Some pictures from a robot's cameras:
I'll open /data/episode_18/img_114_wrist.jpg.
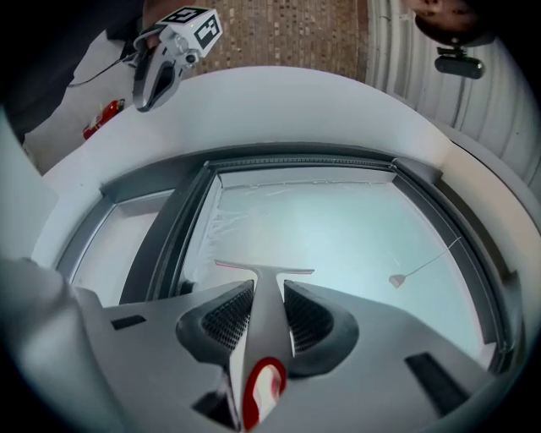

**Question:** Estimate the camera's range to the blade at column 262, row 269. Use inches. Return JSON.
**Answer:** {"value_in": 5.5}

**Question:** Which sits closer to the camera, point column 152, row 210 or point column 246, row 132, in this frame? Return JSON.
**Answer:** {"value": "point column 246, row 132"}

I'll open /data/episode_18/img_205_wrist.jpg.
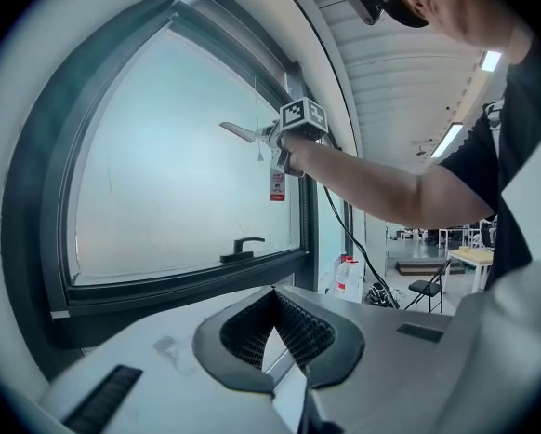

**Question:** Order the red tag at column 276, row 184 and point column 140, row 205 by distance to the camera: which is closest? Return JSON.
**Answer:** {"value": "point column 140, row 205"}

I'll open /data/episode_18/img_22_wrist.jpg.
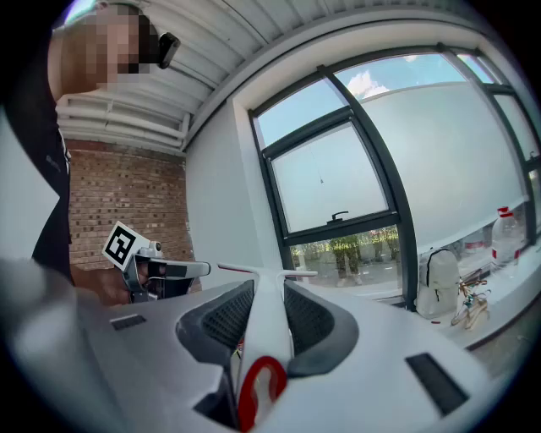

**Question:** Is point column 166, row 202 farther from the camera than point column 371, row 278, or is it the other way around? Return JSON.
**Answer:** {"value": "point column 166, row 202"}

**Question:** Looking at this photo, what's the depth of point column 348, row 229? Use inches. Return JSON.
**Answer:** {"value_in": 31.9}

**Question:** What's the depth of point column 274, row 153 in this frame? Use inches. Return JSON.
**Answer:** {"value_in": 43.2}

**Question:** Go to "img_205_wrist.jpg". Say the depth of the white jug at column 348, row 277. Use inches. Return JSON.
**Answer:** {"value_in": 52.7}

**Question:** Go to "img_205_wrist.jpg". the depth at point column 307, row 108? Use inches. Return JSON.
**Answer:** {"value_in": 8.8}

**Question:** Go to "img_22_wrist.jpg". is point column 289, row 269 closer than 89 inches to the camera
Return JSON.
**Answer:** {"value": true}

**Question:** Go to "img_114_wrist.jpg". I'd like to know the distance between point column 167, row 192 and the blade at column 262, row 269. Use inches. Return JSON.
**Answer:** {"value_in": 21.8}

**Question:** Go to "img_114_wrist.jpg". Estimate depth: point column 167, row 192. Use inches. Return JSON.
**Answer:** {"value_in": 17.7}

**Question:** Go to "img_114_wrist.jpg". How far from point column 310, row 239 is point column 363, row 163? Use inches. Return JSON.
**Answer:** {"value_in": 15.5}

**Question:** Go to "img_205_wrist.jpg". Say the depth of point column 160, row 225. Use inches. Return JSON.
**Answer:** {"value_in": 10.6}

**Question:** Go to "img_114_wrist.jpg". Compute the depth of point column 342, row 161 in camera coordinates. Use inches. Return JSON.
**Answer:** {"value_in": 15.6}

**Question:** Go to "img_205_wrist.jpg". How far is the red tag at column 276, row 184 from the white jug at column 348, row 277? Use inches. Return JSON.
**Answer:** {"value_in": 57.8}

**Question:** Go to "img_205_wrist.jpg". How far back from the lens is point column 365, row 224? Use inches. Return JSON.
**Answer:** {"value_in": 111.0}

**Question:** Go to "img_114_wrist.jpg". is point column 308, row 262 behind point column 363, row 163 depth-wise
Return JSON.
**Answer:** {"value": false}

